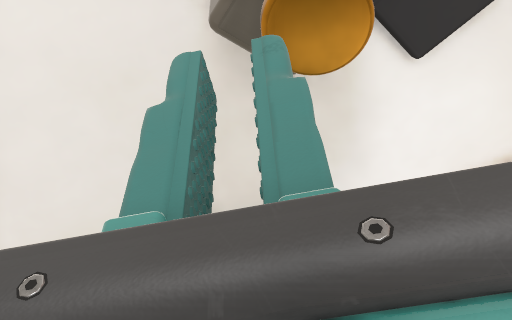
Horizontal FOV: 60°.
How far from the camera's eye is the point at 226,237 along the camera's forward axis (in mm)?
65

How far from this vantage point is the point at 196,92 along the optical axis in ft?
0.407

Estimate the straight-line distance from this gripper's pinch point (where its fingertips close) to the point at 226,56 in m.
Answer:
0.320

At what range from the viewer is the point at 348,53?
0.282 metres

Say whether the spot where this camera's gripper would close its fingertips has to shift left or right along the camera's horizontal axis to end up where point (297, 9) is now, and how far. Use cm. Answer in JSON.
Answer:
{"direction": "right", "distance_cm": 3.2}

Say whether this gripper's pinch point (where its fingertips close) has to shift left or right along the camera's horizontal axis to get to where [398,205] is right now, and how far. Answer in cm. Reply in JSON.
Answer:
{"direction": "right", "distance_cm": 2.8}

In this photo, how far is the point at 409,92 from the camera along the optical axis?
0.498 m

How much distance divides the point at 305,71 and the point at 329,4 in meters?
0.045

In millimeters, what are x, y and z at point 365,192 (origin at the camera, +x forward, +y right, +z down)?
(66, 16, 5)

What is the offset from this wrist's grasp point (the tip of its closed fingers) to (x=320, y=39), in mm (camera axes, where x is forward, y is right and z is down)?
(125, 48, -45)

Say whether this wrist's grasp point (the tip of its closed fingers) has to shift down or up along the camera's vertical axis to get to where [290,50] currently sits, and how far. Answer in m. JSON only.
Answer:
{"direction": "up", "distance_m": 0.039}

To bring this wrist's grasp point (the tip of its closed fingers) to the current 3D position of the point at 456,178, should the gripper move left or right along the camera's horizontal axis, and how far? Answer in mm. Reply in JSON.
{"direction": "right", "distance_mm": 37}

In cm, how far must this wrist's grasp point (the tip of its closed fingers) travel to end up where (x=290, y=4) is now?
12.9

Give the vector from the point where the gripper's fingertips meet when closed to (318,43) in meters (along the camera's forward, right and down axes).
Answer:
(0.127, 0.047, -0.042)

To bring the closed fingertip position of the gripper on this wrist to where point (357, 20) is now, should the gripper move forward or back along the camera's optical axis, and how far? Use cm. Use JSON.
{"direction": "forward", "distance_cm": 11.8}

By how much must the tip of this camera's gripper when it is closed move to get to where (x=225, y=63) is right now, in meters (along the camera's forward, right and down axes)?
(0.315, -0.024, -0.071)

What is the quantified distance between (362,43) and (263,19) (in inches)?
2.53

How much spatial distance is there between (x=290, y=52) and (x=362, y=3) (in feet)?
0.168

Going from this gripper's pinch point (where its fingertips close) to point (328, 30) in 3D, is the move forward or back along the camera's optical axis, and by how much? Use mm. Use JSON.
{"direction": "forward", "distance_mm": 122}

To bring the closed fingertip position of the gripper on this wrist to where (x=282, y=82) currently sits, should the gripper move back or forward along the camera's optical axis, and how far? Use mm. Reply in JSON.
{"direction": "back", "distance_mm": 33}
